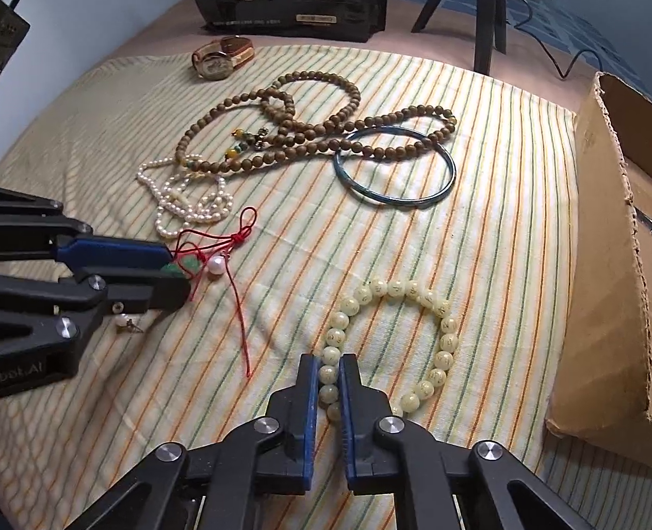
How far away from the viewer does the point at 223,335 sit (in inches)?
5.00

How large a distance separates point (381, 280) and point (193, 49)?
0.357m

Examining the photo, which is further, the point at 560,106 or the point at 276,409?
the point at 560,106

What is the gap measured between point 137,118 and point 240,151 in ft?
0.432

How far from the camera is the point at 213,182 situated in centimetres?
17.0

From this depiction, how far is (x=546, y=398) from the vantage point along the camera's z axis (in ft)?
0.343

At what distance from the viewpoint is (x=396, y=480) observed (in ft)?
0.206

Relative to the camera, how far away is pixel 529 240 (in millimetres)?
140

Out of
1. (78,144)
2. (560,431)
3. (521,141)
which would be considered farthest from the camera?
(78,144)

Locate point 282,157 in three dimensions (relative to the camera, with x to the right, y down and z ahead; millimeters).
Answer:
(-24, -60, 168)

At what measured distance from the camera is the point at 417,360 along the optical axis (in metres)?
0.119

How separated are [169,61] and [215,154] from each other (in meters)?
0.206

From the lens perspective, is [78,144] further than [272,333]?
Yes

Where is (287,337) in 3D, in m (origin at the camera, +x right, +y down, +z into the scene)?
(-0.016, 0.029, 0.126)

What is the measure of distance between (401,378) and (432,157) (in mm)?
126

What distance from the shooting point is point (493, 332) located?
12.1 cm

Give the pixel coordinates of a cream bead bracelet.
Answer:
(443,339)

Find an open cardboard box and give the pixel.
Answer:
(644, 300)

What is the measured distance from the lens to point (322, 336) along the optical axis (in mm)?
125
